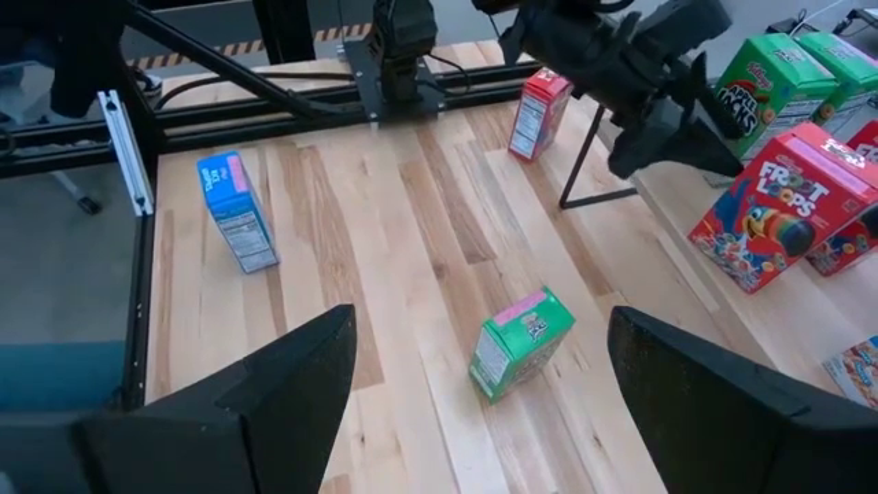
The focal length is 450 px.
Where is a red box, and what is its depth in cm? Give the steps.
Pixel: (803, 190)
Edges: (746, 166), (822, 242)
Apparent span = sqrt((822 - 746)^2 + (242 - 166)^2) = 107 px
True span: about 7.7 cm
Distance = focal length * true span / apparent span = 450 * 7.7 / 107 = 32.4 cm
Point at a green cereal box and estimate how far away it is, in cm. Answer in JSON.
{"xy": [523, 334], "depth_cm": 37.5}
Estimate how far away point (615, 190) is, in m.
0.650
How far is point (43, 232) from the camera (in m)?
1.485
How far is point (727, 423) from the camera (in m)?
0.067
